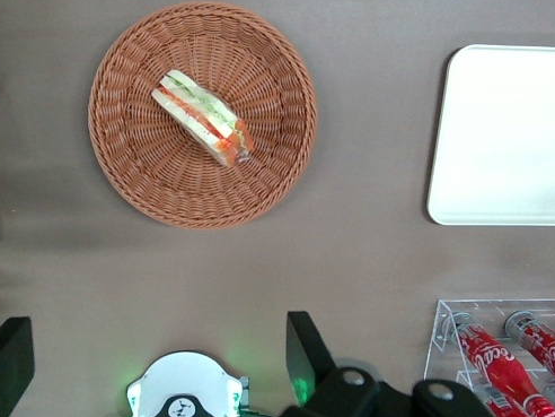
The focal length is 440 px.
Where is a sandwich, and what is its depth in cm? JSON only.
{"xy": [203, 116], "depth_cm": 51.2}
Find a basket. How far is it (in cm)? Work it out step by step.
Location: (139, 172)
Edges: (88, 115), (316, 115)
Apparent span = 316 − 88 = 228 px
Real span ≈ 29.2 cm
Distance = focal length × real span ÷ apparent span = 440 × 29.2 ÷ 228 = 56.4 cm
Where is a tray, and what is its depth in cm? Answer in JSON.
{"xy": [510, 137], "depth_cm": 64.0}
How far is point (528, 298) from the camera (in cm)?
71.3
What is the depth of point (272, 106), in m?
0.602
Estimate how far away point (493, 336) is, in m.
0.730
